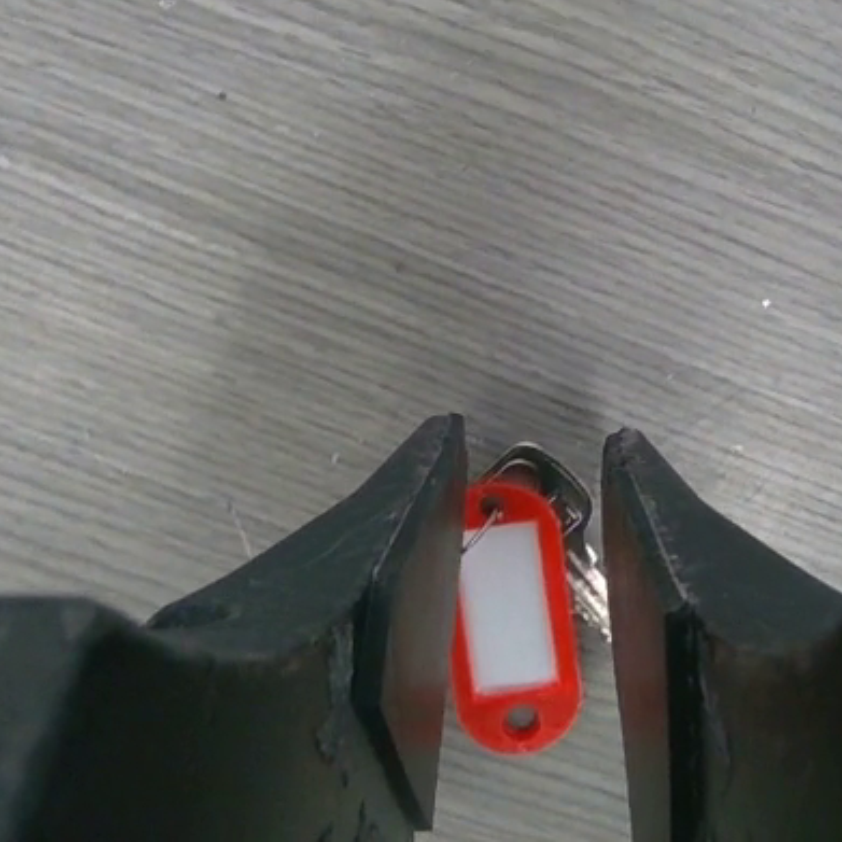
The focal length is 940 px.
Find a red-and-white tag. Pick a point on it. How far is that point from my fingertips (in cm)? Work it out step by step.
Where the fingertips would meet: at (529, 449), depth ≈ 14.9 cm
Red-and-white tag: at (517, 690), depth ≈ 15.4 cm
Ahead = object depth − fingertip depth = 15.4 − 14.9 = 0.5 cm
Right of the fingertips ≈ -0.2 cm
Down from the fingertips ≈ 4.0 cm
Total distance = √(ahead² + right² + down²) = √(0.5² + (-0.2)² + 4.0²) = 4.0 cm
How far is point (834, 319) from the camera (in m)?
0.165
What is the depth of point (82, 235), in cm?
15.2
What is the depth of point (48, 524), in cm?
15.3
